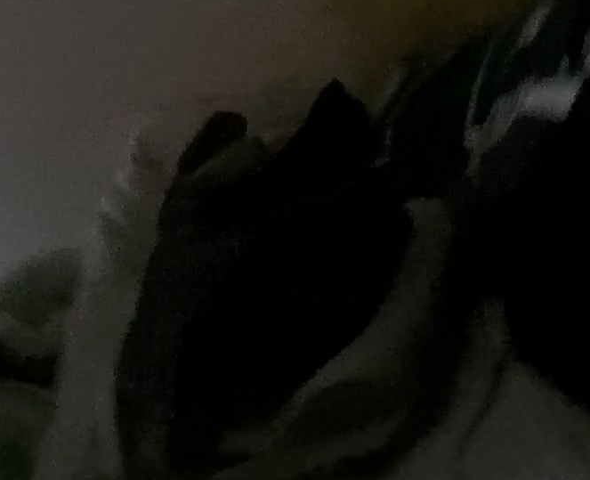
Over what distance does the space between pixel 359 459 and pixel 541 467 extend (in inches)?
6.48

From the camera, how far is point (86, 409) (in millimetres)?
909

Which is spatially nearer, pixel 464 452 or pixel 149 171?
pixel 464 452

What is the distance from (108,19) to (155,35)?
0.13m

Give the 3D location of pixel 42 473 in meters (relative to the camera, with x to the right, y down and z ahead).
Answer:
(-0.391, 0.319, 0.920)

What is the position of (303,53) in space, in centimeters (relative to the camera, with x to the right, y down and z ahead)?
(0.5, -41.2, 146.5)

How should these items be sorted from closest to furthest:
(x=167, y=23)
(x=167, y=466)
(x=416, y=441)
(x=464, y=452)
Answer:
1. (x=464, y=452)
2. (x=416, y=441)
3. (x=167, y=466)
4. (x=167, y=23)

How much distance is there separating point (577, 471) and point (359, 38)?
52.93 inches

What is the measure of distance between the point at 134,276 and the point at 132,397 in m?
0.53

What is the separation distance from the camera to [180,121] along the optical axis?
1.01 meters

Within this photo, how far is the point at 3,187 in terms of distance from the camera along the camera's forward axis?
1.48 metres

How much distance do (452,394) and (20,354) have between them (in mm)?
774

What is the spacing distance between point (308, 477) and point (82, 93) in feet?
4.15

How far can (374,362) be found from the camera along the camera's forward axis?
37.2 cm

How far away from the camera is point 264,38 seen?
146.7 centimetres

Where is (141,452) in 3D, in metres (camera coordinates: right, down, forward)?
(-0.115, 0.147, 0.466)

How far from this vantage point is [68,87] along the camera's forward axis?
1469mm

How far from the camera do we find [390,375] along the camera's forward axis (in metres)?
0.37

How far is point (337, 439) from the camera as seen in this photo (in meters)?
0.40

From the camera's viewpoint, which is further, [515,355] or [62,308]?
[62,308]

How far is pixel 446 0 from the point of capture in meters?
1.00

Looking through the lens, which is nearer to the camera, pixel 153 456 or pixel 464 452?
pixel 464 452

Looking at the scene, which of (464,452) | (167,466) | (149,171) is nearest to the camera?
(464,452)
